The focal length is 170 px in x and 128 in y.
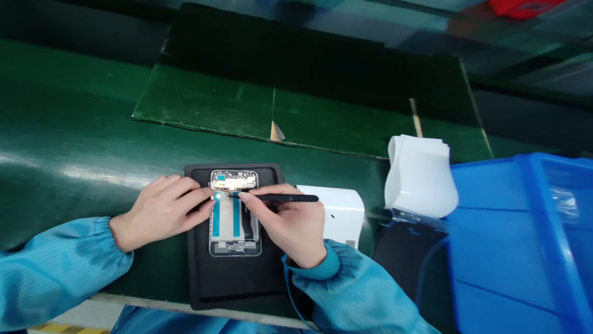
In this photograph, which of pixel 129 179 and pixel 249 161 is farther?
pixel 249 161

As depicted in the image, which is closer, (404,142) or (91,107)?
(91,107)

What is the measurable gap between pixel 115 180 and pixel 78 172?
2.41 inches

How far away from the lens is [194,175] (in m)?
0.223

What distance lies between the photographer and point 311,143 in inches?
14.06

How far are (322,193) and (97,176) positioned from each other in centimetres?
36.6

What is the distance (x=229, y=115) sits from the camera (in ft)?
0.936

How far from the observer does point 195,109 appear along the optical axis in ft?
0.830

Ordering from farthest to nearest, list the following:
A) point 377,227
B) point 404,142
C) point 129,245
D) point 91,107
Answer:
point 404,142
point 377,227
point 91,107
point 129,245

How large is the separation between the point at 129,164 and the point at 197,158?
11.1 centimetres

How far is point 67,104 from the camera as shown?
0.457 ft

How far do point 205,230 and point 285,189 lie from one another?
137mm

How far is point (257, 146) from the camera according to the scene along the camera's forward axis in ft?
1.009

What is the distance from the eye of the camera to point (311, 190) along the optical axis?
33.3 cm

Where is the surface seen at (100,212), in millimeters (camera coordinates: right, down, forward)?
(-259, 91, 143)

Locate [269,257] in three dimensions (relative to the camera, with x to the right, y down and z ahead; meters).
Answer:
(-0.033, 0.171, 0.254)

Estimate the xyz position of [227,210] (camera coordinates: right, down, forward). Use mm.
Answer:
(-92, 87, 239)

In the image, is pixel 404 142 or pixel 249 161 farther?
pixel 404 142

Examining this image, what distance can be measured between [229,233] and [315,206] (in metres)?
0.128

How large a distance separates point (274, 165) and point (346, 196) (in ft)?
0.450

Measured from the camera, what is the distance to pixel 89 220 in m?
0.114

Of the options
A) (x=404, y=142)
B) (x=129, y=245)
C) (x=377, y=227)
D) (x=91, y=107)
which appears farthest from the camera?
(x=404, y=142)

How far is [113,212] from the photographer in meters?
0.155
